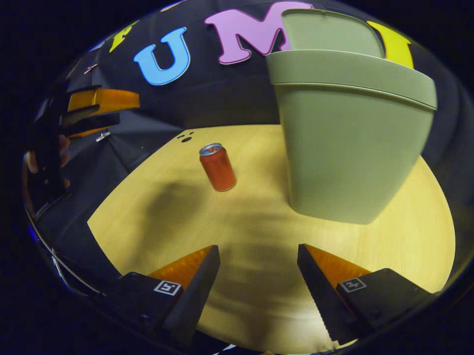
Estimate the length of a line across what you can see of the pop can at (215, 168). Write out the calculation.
Real span ≈ 6.0 cm
Edge pixels: (205, 172), (230, 163)
Apparent span = √((230 − 205)² + (172 − 163)²) = 27 px
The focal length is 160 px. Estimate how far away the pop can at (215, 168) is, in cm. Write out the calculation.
Depth = focal length × real span / apparent span = 160 × 6.0 / 27 = 35.6 cm
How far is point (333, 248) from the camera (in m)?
0.215
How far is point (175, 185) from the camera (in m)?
0.440
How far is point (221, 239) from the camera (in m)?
0.277
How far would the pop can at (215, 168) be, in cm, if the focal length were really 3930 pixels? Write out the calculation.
Depth = focal length × real span / apparent span = 3930 × 6.0 / 27 = 873.3 cm
